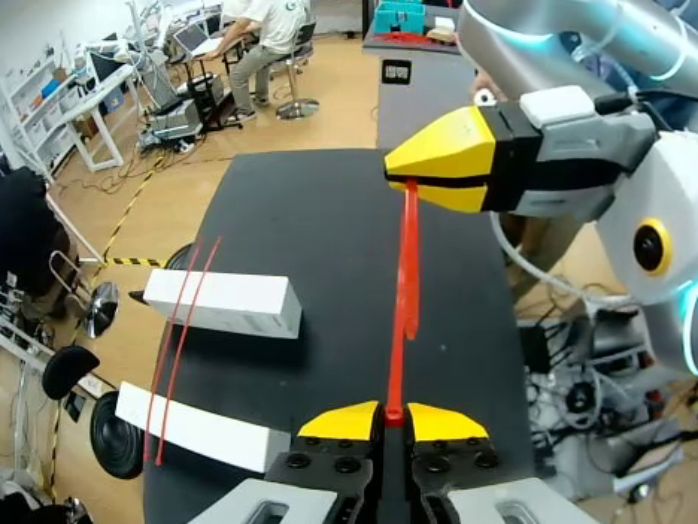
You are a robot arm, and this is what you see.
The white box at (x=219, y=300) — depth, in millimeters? 464 millimeters
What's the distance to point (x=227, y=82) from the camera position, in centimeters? 286.4 centimeters
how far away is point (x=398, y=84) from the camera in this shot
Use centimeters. 154.2 centimeters
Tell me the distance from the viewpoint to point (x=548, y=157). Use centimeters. 11.4 centimeters
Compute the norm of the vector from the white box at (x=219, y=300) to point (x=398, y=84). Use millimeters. 1567 millimeters
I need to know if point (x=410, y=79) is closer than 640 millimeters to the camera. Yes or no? no
